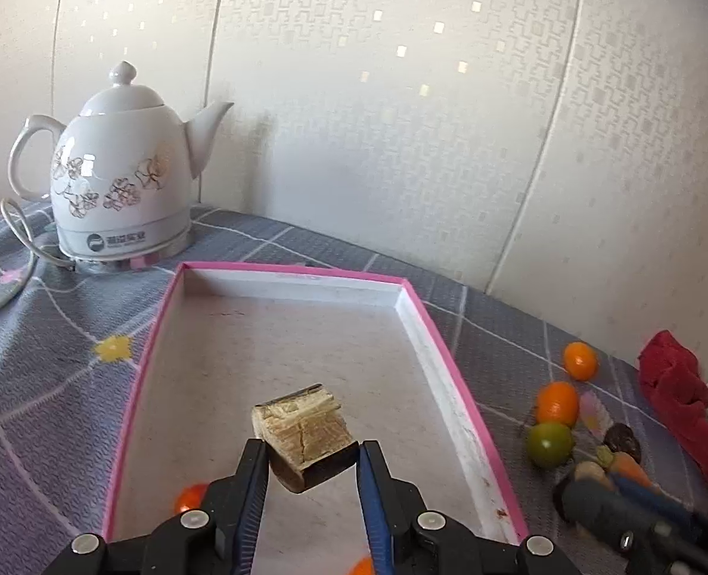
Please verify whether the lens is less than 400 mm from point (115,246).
Yes
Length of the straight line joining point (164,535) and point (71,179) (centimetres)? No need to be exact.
31
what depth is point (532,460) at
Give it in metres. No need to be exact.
0.21
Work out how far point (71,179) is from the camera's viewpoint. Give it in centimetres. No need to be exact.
24
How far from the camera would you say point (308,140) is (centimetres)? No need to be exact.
40
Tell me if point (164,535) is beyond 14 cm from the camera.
No
